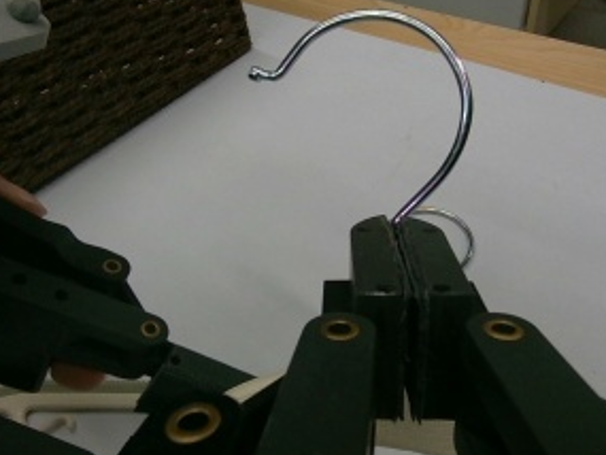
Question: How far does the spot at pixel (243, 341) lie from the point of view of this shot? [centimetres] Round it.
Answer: 22

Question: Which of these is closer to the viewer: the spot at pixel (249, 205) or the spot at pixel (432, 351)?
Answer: spot at pixel (432, 351)

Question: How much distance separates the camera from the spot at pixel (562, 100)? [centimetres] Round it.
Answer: 29

